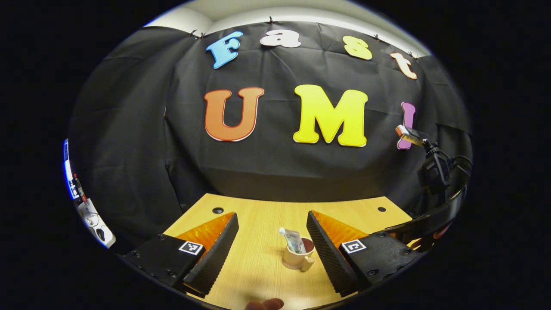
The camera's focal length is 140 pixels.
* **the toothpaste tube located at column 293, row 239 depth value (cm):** 26
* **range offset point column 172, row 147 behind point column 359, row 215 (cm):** 8
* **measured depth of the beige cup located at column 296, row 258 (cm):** 26
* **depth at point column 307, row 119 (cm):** 54
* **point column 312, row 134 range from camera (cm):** 55
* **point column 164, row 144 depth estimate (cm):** 54
